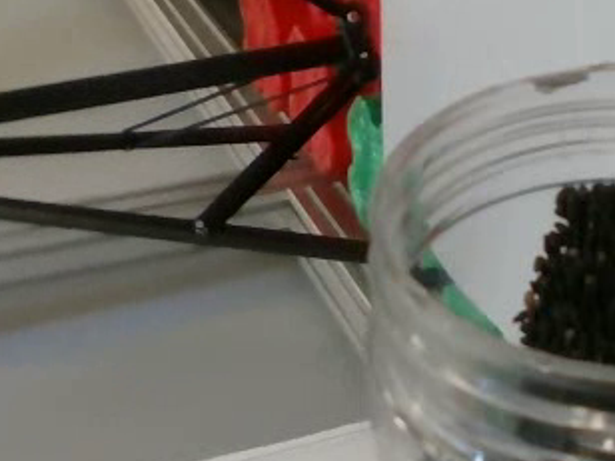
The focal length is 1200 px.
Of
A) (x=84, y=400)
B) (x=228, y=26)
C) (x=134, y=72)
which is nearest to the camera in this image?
(x=134, y=72)

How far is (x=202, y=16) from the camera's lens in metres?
1.494

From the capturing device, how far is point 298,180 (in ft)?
3.591

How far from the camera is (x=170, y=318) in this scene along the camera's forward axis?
1.031m

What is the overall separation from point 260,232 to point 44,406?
0.880 ft

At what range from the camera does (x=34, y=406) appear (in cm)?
93.7

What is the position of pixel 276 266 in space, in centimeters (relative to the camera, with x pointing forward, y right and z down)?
(109.7, -2.8, 3.3)

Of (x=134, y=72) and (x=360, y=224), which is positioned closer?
(x=134, y=72)

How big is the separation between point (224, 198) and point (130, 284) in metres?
0.296

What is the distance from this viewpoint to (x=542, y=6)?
54.4 cm

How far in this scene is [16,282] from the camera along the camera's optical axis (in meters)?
1.042

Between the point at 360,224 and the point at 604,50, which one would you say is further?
the point at 360,224

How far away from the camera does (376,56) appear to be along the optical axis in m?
0.879

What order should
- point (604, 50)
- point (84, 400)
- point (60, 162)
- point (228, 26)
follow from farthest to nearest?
1. point (228, 26)
2. point (60, 162)
3. point (84, 400)
4. point (604, 50)

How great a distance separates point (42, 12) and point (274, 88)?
2.209ft

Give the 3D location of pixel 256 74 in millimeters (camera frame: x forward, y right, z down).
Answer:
(876, -36, -111)

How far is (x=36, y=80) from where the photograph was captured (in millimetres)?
1535

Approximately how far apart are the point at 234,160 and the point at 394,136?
44.6cm

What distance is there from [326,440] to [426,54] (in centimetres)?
33.2

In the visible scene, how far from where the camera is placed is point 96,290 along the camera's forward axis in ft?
3.455

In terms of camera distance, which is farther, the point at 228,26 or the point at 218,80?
the point at 228,26

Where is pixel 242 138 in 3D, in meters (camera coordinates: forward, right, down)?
(1.059, -0.056, -0.080)

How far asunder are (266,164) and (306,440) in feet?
0.701
